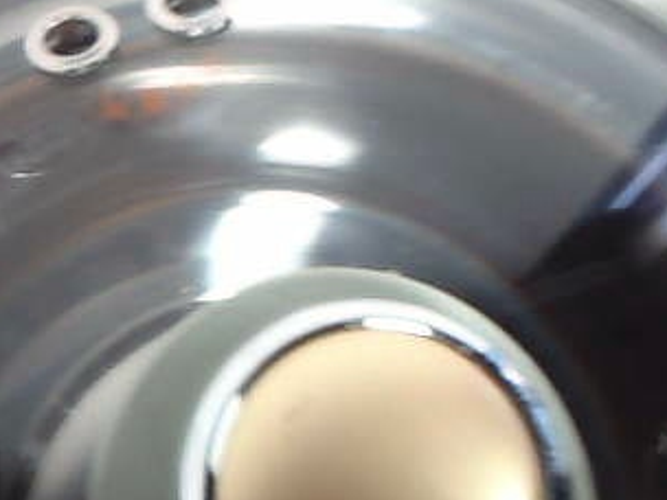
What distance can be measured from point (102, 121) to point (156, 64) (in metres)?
0.014

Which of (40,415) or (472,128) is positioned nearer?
(40,415)

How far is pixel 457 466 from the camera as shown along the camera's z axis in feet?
0.327

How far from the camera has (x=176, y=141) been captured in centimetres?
17.9

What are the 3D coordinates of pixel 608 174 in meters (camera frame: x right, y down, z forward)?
(0.050, -0.014, 0.181)

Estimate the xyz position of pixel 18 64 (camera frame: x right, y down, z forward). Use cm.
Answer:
(-5.5, -3.2, 17.4)

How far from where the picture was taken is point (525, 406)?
0.345ft

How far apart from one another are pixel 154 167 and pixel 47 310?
31 millimetres

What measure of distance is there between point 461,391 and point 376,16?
0.100 m

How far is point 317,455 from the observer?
99 millimetres

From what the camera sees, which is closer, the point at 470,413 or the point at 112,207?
the point at 470,413

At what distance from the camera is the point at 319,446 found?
9.9 centimetres

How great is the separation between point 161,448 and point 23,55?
9.4 centimetres

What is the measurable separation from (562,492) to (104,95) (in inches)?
4.30

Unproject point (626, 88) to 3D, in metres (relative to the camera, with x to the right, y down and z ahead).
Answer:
(0.053, -0.029, 0.182)

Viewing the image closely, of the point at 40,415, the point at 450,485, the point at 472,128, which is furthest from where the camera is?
the point at 472,128

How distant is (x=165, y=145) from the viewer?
0.178m

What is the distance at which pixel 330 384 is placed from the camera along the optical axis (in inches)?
4.00

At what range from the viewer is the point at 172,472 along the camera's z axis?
10.5cm

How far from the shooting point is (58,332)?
0.173 meters

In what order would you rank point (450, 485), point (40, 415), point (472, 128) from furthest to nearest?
point (472, 128)
point (40, 415)
point (450, 485)
